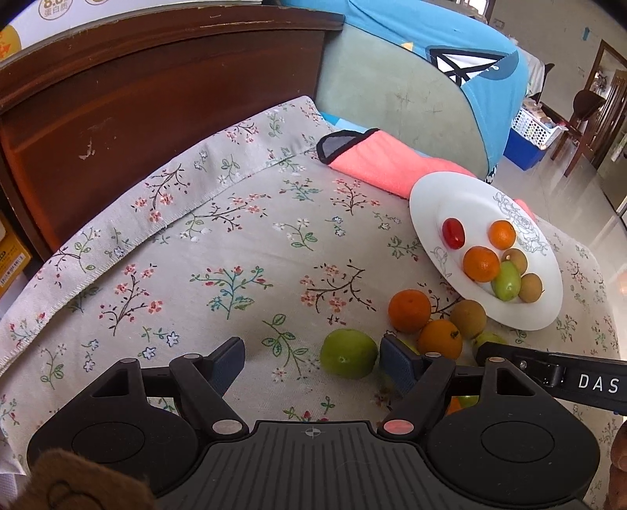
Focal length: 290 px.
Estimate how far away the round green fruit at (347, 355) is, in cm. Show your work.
Actual span: about 2.8 cm
Opposite edges: (341, 377), (356, 329)
Apparent span = sqrt((356 - 341)^2 + (377 - 329)^2) = 50 px
Depth = focal length * actual span / apparent span = 290 * 2.8 / 50 = 16.2 cm
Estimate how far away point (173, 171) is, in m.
0.225
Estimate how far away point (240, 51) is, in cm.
23.2
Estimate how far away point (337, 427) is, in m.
0.061
